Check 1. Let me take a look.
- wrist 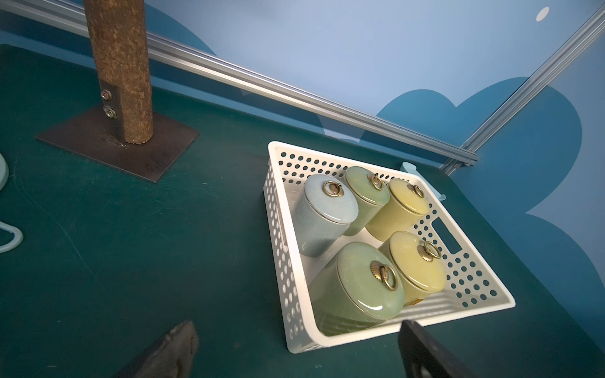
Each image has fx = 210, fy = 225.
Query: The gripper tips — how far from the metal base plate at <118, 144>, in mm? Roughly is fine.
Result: 342 mm
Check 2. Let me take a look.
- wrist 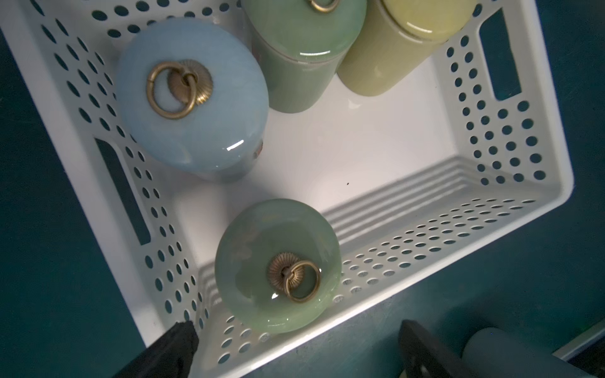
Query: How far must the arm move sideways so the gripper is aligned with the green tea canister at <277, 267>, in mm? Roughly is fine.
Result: 12 mm left
